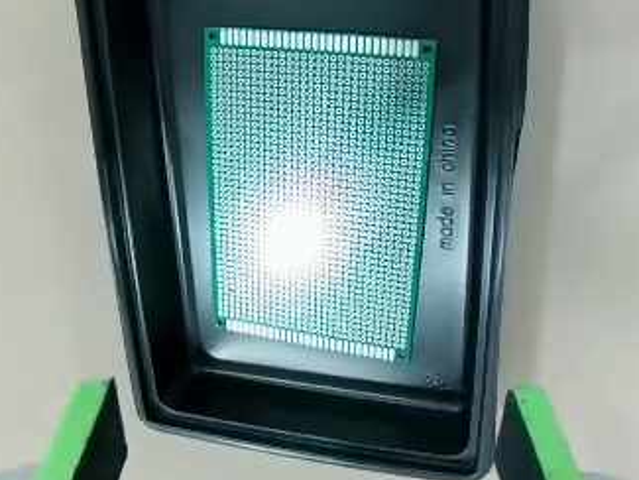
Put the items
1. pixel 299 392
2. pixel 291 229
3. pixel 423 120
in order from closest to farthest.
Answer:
pixel 423 120, pixel 291 229, pixel 299 392

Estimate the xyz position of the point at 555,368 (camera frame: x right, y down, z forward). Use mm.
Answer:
(88, 48, 250)

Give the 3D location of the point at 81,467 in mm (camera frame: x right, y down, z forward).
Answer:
(-40, 38, 110)

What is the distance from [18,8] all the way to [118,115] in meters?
0.08

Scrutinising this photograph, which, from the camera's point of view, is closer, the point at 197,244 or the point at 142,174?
the point at 142,174

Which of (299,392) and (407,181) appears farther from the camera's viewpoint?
(299,392)

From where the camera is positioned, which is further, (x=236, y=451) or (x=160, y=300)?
(x=236, y=451)

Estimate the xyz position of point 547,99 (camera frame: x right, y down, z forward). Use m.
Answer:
(0.073, -0.044, 0.213)

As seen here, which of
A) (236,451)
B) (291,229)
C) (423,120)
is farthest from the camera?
(236,451)

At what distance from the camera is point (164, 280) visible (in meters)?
0.27

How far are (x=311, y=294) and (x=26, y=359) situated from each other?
161 mm

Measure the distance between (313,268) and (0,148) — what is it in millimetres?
145

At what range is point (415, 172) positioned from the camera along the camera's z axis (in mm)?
234

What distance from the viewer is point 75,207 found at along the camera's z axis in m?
0.28

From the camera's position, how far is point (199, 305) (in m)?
0.28

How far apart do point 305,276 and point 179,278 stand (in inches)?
2.01

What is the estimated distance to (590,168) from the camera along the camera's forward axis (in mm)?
218

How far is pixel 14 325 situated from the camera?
0.32 metres

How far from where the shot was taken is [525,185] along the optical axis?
22.6cm

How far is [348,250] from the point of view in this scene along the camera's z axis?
25.4 cm

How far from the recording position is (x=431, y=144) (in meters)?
0.23

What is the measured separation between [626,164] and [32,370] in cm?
28.5

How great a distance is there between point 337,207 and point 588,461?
0.475ft
